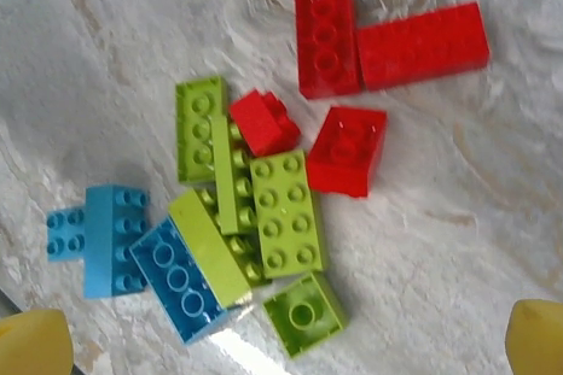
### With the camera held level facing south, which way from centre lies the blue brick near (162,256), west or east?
east

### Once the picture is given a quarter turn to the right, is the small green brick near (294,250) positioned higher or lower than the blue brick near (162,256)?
lower

